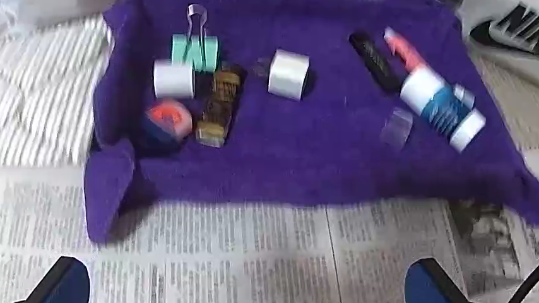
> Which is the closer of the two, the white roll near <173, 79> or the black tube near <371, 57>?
The white roll
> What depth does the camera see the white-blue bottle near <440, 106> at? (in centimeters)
29.0 cm
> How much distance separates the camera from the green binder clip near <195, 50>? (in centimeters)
33.3 cm
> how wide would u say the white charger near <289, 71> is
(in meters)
0.032 m
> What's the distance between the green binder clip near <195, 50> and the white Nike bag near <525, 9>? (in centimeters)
34.3 cm
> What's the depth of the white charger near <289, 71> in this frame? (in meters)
0.308 m
